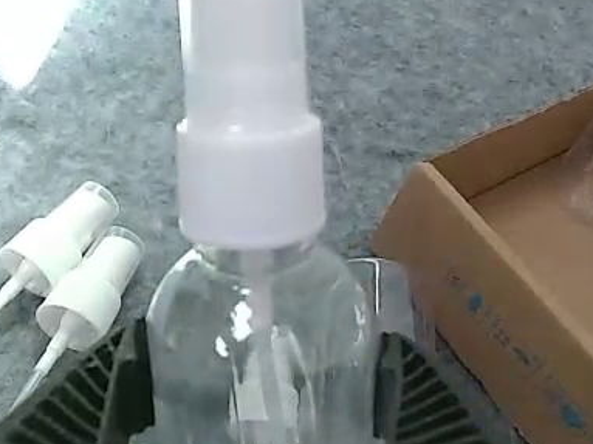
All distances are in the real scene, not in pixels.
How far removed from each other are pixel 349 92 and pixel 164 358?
22.1cm

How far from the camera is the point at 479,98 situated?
34.0cm

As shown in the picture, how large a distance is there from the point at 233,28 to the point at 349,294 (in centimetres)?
5.1

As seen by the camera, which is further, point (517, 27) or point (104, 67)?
point (517, 27)

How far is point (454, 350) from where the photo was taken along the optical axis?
0.854 feet

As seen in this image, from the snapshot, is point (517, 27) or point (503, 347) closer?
point (503, 347)

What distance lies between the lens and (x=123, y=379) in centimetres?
11.1

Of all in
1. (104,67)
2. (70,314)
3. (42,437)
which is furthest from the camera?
(104,67)

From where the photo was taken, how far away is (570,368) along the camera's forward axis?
0.721 ft

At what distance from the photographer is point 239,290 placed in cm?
11.5

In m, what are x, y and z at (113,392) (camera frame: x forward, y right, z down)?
(0.106, -0.028, 0.026)

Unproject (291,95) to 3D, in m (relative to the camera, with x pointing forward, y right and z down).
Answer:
(0.105, -0.001, -0.019)

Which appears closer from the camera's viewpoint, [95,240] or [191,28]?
[191,28]

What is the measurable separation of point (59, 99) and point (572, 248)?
0.712 ft

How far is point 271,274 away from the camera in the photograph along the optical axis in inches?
4.49

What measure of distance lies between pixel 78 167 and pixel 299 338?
17.0cm

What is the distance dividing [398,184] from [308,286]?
0.184m

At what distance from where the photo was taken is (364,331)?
0.412 feet

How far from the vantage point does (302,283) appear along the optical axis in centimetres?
11.7

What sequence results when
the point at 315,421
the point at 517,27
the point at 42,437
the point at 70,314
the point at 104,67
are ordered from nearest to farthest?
1. the point at 42,437
2. the point at 315,421
3. the point at 70,314
4. the point at 104,67
5. the point at 517,27

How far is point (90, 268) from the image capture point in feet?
0.727

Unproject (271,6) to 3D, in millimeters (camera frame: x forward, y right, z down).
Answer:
(98, -4, -31)

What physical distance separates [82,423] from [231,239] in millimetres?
35
